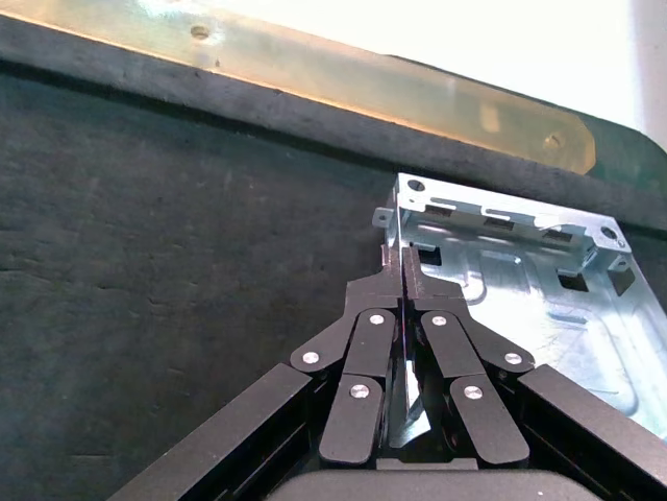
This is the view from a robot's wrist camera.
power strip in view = No.
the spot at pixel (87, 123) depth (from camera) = 19.8 cm.
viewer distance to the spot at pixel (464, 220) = 19.1 cm.
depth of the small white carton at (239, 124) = Can't see any small white carton.
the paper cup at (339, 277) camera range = Not in the image.
